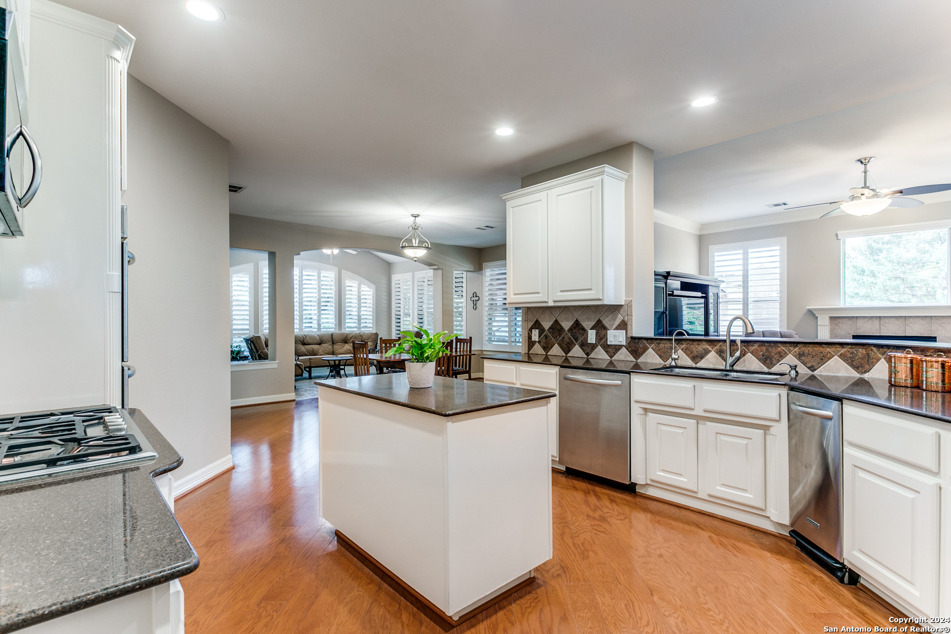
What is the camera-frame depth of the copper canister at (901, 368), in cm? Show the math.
Edges: (908, 349), (908, 386)
Real size parallel to the image plane ≈ 18.1 cm
Size in pixels = 386 − 349 = 37 px
Focal length ≈ 450 px
Distance from the camera = focal length × real size ÷ size in pixels = 450 × 18.1 ÷ 37 = 220.1 cm
